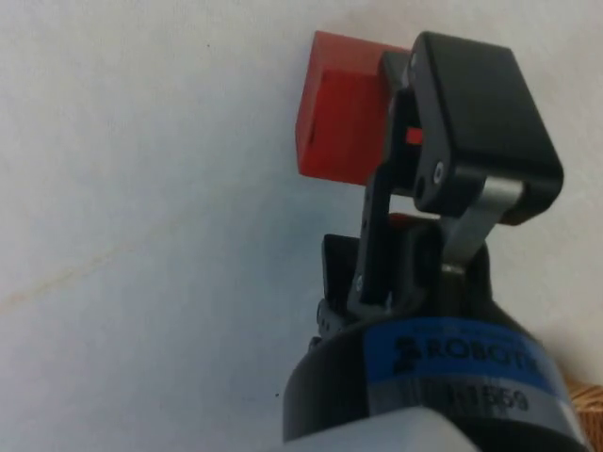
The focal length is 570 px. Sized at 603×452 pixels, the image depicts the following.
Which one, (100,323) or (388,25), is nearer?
(388,25)

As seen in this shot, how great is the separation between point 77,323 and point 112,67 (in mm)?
163

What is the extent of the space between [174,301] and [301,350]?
8.7cm

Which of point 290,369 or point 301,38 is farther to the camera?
point 290,369

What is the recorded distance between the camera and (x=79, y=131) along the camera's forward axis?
0.281 m

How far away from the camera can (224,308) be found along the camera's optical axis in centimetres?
34.7

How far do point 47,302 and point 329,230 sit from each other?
0.563 ft

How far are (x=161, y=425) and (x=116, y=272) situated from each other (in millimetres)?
135

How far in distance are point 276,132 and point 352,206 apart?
59 mm

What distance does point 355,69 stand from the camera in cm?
22.1

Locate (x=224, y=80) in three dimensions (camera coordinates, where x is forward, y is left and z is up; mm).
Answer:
(269, 37, 73)

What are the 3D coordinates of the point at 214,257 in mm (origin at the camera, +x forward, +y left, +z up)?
(326, 51, -12)

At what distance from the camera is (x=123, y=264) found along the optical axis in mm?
326

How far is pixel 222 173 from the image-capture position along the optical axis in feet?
0.972

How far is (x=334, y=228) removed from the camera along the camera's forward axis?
12.50 inches

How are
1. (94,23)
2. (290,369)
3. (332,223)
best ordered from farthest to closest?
1. (290,369)
2. (332,223)
3. (94,23)

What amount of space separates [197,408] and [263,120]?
8.52 inches

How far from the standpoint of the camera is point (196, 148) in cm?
28.8

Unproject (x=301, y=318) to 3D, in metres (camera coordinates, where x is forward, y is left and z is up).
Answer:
(0.354, 0.001, -0.051)

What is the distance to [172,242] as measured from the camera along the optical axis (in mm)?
319

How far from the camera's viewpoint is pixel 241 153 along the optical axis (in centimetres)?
29.1

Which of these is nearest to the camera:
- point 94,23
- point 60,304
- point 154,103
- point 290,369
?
point 94,23
